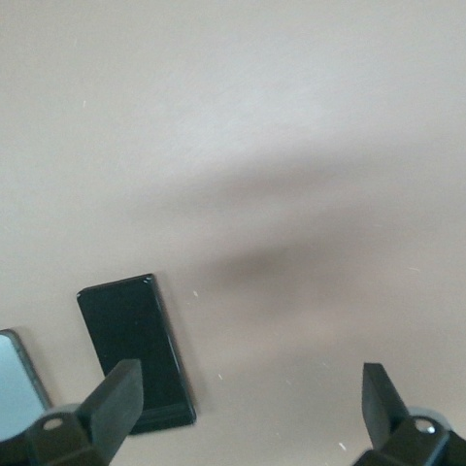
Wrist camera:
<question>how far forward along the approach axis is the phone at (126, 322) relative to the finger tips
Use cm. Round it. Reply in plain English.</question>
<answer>Projected onto the approach axis, the distance from the fingertips to the phone at (126, 322) comes to 19 centimetres.</answer>
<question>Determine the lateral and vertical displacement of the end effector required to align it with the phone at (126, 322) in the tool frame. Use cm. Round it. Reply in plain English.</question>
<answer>To line the gripper up with the phone at (126, 322) in its own frame, it should move 13 centimetres left and 4 centimetres down.</answer>
